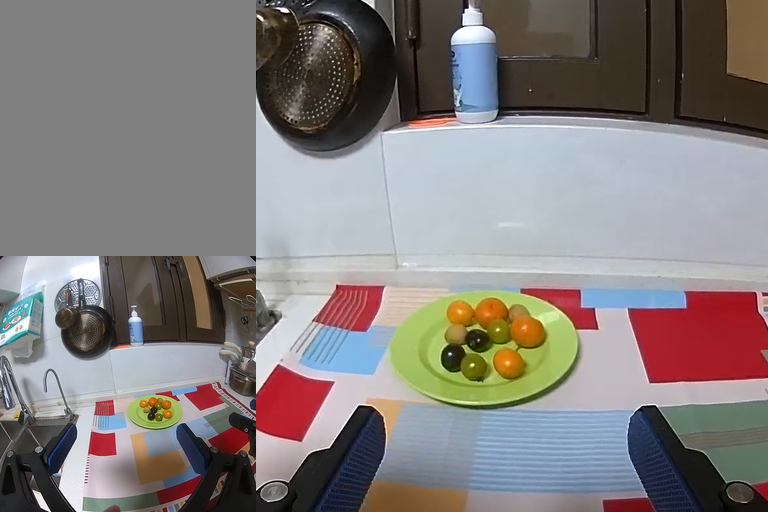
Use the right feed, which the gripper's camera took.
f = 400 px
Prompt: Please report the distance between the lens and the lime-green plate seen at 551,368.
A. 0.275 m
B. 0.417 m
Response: B.

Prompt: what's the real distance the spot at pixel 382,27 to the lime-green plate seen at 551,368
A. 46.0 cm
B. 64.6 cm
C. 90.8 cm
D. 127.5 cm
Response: A.

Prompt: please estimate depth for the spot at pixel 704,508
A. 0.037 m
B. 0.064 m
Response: B.

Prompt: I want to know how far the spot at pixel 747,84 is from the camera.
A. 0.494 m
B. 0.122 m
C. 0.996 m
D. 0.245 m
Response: A.

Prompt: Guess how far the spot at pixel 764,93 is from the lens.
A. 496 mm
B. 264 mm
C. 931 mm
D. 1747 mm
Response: A.

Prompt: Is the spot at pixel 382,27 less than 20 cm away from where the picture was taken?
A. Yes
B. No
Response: B.

